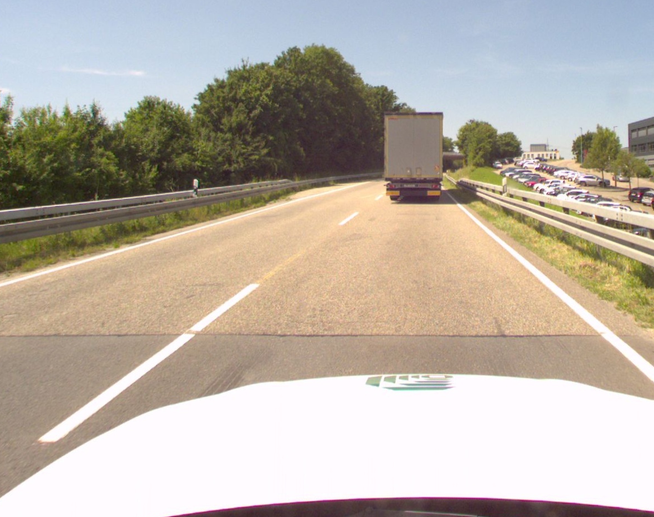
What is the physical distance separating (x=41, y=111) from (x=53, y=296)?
83.5 feet

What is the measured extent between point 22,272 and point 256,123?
3820 centimetres

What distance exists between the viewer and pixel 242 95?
45.4 metres

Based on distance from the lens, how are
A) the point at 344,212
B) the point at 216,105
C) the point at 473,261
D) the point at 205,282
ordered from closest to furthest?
the point at 205,282
the point at 473,261
the point at 344,212
the point at 216,105

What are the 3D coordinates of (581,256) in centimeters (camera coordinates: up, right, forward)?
(0, 442, 888)

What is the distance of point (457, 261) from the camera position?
9.09 m

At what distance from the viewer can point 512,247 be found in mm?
10531

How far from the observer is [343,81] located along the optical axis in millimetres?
67556

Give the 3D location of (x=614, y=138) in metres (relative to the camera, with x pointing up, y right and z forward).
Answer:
(15.82, 39.48, 67.43)

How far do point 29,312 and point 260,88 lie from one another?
41.9 meters

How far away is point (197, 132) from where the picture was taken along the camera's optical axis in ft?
141

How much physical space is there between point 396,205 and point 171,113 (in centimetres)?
2349

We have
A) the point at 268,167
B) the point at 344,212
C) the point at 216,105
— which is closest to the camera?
the point at 344,212

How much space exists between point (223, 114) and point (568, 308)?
4238 cm

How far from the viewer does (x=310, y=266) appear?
9.16 m

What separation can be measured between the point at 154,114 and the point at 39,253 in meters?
30.3

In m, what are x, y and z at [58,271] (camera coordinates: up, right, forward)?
(-0.14, -4.32, 9.69)

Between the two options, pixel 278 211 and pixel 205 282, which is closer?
pixel 205 282

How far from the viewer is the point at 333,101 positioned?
6716 cm

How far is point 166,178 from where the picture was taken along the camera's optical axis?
36.6 metres

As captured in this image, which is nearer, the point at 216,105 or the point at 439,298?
the point at 439,298

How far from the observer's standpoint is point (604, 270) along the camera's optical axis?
738 centimetres
